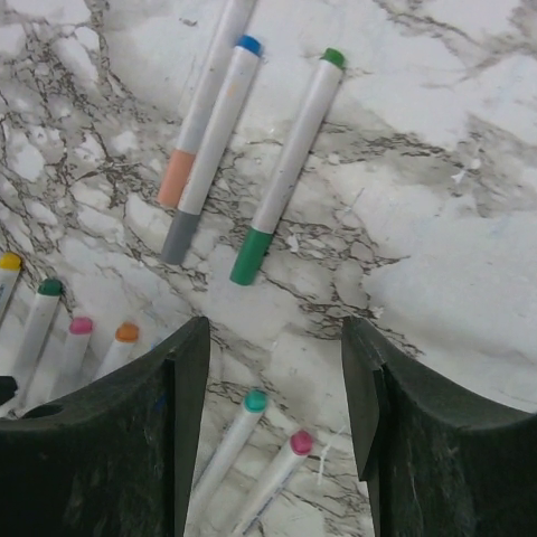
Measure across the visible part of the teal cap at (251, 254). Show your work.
Real span ≈ 2.9 cm
Opposite edges: (239, 283), (261, 232)
Span in pixels = √((261 − 239)² + (283 − 232)²) = 56 px
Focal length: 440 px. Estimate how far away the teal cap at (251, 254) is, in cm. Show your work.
Distance = focal length × real span / span in pixels = 440 × 2.9 / 56 = 22.8 cm
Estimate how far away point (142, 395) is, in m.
0.083
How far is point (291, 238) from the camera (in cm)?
22.9
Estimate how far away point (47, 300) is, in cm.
26.2
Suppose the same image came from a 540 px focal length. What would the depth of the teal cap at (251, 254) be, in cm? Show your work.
Distance = focal length × real span / span in pixels = 540 × 2.9 / 56 = 28.0 cm
